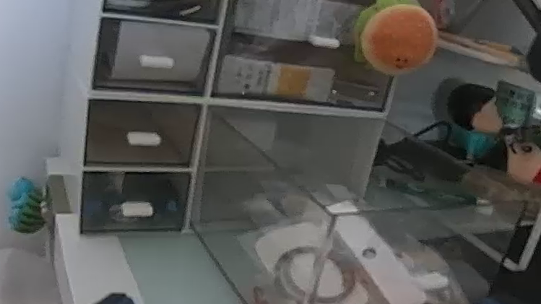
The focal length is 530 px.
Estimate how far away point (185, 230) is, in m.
0.349
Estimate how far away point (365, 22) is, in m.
0.336
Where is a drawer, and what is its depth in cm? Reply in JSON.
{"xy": [124, 133], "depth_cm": 30.4}
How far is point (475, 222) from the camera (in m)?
0.268
